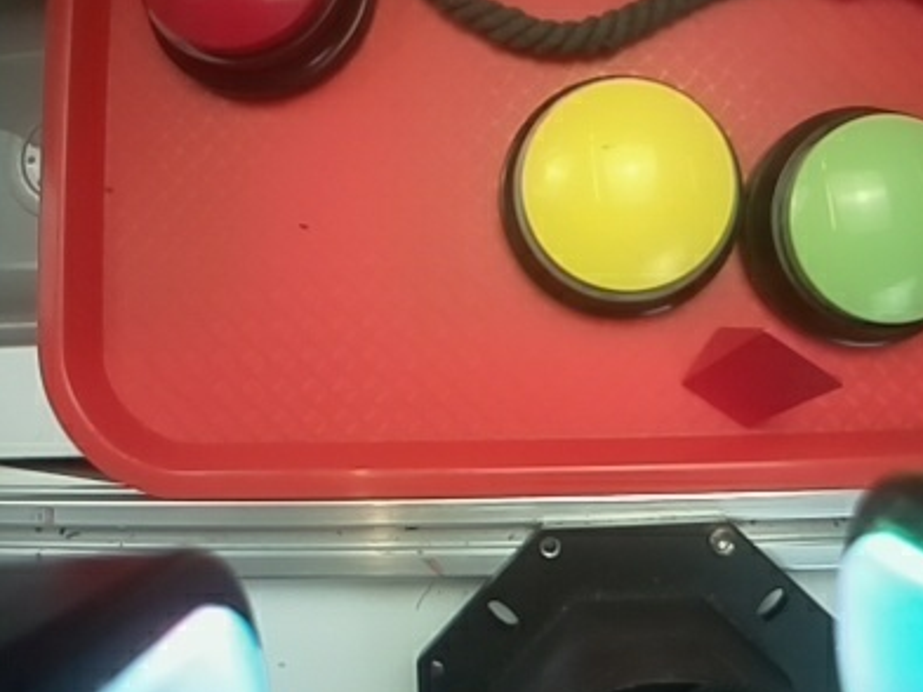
Question: Please say which way the yellow-topped button must be moved horizontally for it to be centred in this photo.
Answer: Left

Question: Quick one: in the image, is the red tray located at <180, 384> right of the yellow-topped button or left of it?
Answer: Left

Question: If someone slid the yellow-topped button over to the red tray located at <180, 384>, would it travel up or down in the frame?
Answer: Down

Question: With an aperture of 110 millimetres, is the gripper too narrow for the yellow-topped button? Write 1 for yes and 0 for no.
Answer: 0

